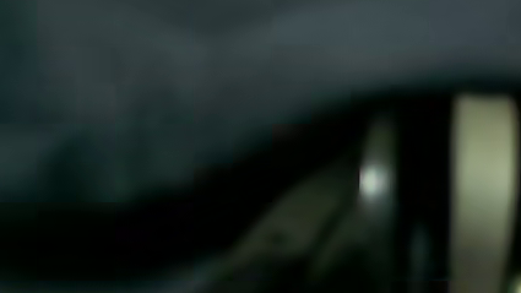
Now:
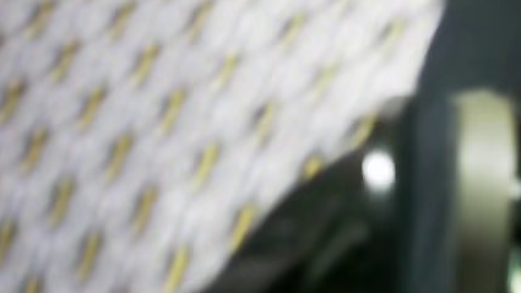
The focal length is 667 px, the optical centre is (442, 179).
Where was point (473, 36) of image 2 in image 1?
out of view
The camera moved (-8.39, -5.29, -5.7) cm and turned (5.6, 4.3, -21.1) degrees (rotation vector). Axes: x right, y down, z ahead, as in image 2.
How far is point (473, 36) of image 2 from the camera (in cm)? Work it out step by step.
Match in image 1: out of view, so can't triangulate
Estimated depth ≈ 23.4 cm
